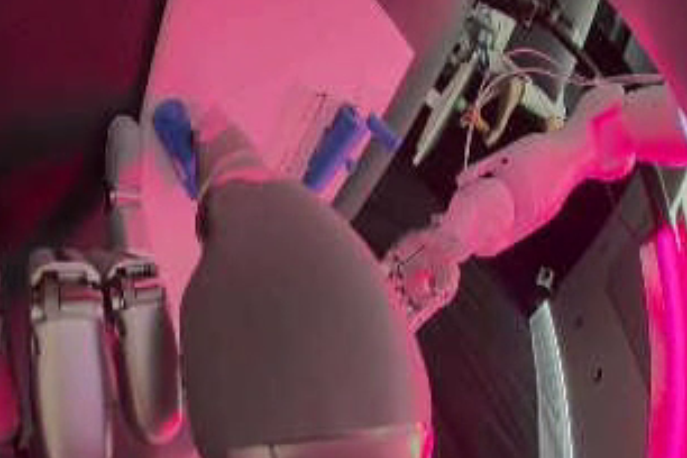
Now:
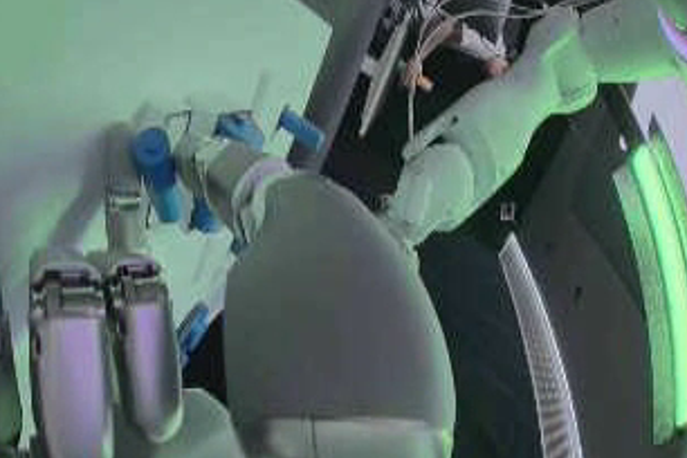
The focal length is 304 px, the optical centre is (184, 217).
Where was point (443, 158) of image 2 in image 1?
[490, 191]
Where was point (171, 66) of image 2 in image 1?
[314, 50]
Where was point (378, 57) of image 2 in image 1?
[442, 91]
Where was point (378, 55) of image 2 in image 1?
[442, 88]
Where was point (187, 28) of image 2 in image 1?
[328, 26]
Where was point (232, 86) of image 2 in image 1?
[341, 78]
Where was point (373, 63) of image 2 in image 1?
[436, 96]
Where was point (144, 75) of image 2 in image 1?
[300, 50]
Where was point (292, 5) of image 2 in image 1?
[388, 27]
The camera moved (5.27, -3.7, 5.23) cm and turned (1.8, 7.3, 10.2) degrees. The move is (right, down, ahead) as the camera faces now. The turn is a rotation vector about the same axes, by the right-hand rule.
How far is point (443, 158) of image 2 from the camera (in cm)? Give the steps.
Match in image 1: (490, 191)
Lens distortion: too large to triangulate
Estimated depth ≈ 32.1 cm
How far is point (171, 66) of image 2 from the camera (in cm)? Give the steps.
Match in image 1: (314, 50)
Lens distortion: too large to triangulate
Estimated depth ≈ 14.0 cm
